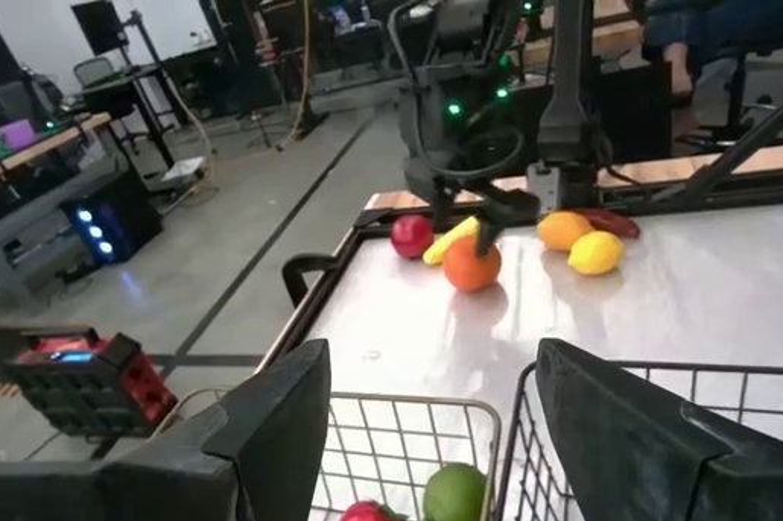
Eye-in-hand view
[request] What lateral offset do the fingertips have to make up to be aligned with the tomato @ [368, 518]?
[reply] 0.025m to the left
[request] Tell me the up/down offset of the tomato @ [368, 518] relative to the end effector's line of sight in the wrist image.
[reply] 0.232m down
[request] What is the forward (approach-axis) distance from the jaw tips to the tomato @ [368, 518]?
[reply] 0.181m
